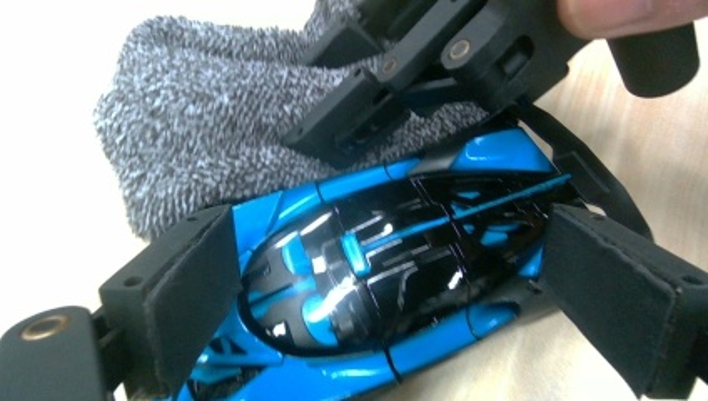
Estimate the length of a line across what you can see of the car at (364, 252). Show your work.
Actual size ≈ 6.1 cm
Edges: (343, 176), (401, 378)
Size in the image = sqrt((401 - 343)^2 + (378 - 176)^2) = 210 px
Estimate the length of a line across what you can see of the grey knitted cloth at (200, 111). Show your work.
Actual size ≈ 7.6 cm
Edges: (102, 146), (324, 68)
Size in the image = sqrt((324 - 102)^2 + (146 - 68)^2) = 235 px
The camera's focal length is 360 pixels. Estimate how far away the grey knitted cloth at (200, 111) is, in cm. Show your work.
Depth = focal length * actual size / size in the image = 360 * 7.6 / 235 = 11.6 cm
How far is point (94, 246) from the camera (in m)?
0.12
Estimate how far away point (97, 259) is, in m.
0.12
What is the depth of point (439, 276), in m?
0.09
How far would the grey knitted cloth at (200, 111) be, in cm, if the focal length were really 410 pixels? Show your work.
Depth = focal length * actual size / size in the image = 410 * 7.6 / 235 = 13.3 cm
